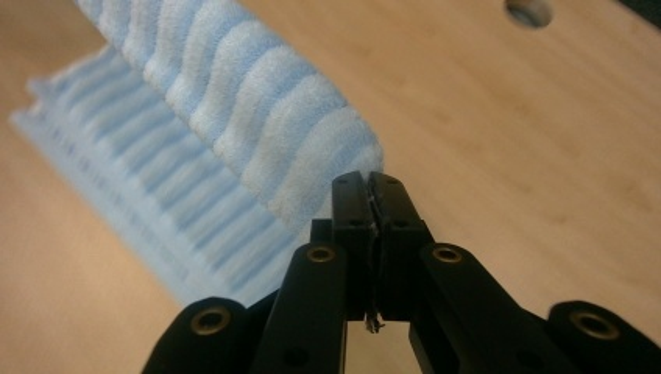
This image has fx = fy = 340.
Depth to the point at column 582, row 295, please. Measure in centimeters. No need to be exact. Say it as you would aloud.
=> Twenty-four centimetres.
Give me the range from the camera to the point at column 650, row 119. Measure in centimeters. No need to be exact. Say it as you would aloud.
=> Thirty centimetres.
Checking: how far is the point at column 181, row 243 from my camera right now, in centimeters? No need to be exact. Say it as you would aloud.
=> Twenty-three centimetres.
What's the distance from my viewpoint to the point at column 208, row 211, in centimeters? No need to be exact. Say it as you would aloud.
=> Twenty-four centimetres.
